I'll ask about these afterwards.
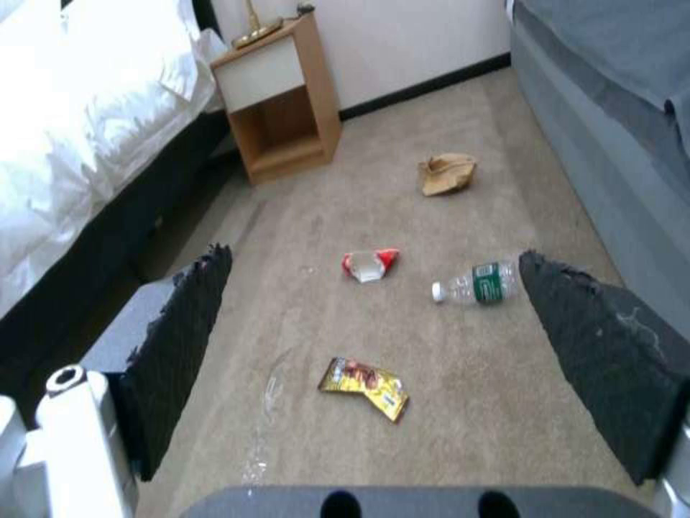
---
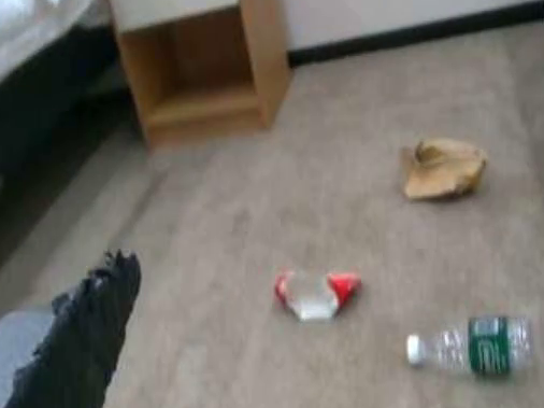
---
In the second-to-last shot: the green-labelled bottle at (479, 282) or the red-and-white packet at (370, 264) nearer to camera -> The green-labelled bottle.
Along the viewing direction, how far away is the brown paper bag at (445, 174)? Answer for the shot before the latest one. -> 1093 mm.
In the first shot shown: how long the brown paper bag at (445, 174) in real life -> Approximately 178 mm.
